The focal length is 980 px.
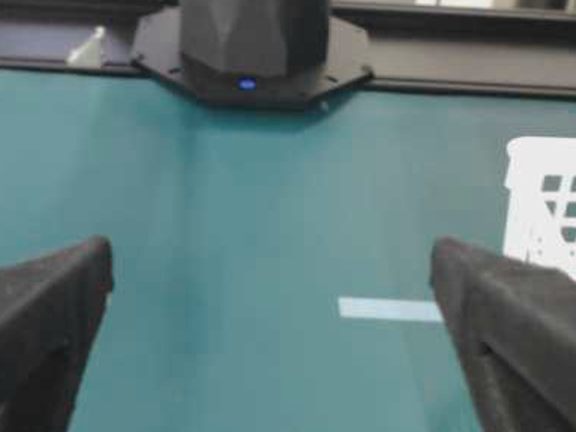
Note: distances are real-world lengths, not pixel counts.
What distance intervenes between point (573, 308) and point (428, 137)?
2.211ft

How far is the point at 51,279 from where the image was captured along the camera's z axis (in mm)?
125

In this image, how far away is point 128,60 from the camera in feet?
2.759

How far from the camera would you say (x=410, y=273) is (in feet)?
2.035

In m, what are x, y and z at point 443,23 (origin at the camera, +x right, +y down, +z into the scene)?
(0.153, -0.190, 0.969)

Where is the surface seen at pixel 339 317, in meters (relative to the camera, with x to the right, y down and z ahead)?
(0.031, 0.060, 0.578)

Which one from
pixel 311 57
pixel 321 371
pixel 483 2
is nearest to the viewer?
pixel 321 371

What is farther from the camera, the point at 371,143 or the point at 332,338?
the point at 371,143

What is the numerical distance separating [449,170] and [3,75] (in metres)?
0.377

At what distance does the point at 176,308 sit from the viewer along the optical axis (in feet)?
1.877

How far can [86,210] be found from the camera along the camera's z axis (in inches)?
25.63

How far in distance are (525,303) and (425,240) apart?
540mm

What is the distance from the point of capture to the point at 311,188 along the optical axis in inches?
27.48

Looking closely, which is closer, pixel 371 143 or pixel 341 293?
pixel 341 293

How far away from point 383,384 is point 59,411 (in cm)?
41.3

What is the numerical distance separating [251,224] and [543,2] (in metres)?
2.558

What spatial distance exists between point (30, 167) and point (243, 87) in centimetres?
18.6

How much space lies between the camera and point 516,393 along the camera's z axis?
5.12 inches

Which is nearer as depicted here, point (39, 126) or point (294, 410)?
point (294, 410)

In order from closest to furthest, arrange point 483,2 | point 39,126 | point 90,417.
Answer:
1. point 90,417
2. point 39,126
3. point 483,2

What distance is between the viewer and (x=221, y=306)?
57.7 centimetres

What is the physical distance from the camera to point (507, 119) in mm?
815

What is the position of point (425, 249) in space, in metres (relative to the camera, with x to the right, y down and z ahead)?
(0.090, 0.022, 0.644)
